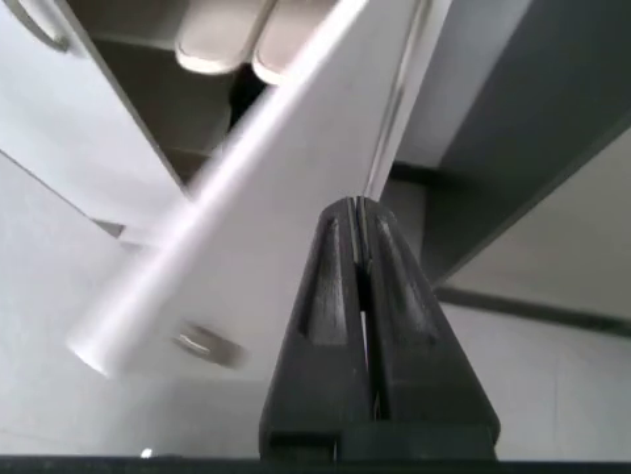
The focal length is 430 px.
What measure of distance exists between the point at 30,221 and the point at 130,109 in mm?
794

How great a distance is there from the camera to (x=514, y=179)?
0.513 meters

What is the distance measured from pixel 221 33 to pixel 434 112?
52.0 cm

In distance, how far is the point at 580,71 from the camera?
40.6cm

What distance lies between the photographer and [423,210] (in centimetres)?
105.8

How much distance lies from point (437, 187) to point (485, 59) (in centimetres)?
31.4

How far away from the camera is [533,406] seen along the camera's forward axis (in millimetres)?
977

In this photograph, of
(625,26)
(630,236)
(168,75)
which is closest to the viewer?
(625,26)

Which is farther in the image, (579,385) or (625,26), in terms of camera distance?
(579,385)

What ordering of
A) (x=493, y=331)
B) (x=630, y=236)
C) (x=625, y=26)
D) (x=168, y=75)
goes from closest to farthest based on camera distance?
(x=625, y=26) < (x=630, y=236) < (x=168, y=75) < (x=493, y=331)

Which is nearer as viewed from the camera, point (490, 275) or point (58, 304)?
point (490, 275)

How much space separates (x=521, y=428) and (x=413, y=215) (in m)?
0.547

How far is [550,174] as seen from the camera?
424mm

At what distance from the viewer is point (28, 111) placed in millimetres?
527

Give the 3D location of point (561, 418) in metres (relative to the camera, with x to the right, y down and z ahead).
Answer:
(0.565, 0.414, 0.970)

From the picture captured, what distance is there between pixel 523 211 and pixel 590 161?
0.109 meters

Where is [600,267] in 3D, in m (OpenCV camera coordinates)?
(0.421, 0.046, 0.624)

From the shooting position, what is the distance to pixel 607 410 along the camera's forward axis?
975 millimetres

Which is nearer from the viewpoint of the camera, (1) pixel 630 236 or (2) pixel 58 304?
(1) pixel 630 236

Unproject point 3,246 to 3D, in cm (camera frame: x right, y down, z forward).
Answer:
(-76.8, 2.4, 107.3)

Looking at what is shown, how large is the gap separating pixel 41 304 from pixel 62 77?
0.786 meters

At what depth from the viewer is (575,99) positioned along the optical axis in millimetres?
405

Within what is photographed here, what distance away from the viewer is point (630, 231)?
0.501 m
